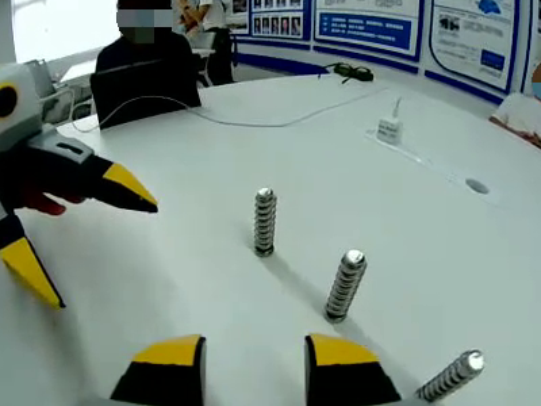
What is the distance between the camera and the spot at (x=464, y=340)? Reply in plain English. -> It's about 15.6 cm away.
Say the depth of the spot at (x=469, y=38). Reply in plain English. -> Roughly 136.8 cm from the viewpoint.
Camera distance of the spot at (x=256, y=94)? Reply in plain English. -> Depth: 67.7 cm.
how far is the spot at (x=469, y=38) from the spot at (x=39, y=325) in real life
Reply in plain English. -> Somewhere around 234.0 cm.
Looking at this photo, what's the depth of the spot at (x=199, y=175)? Reply in plain English. -> It's about 33.6 cm away.
what depth is the spot at (x=108, y=175) at
Reply in plain English. -> It's 17.1 cm away.
Tell me how far into the scene the spot at (x=112, y=353) sits, measured from the camera. Reply in plain English. -> Somewhere near 14.7 cm.
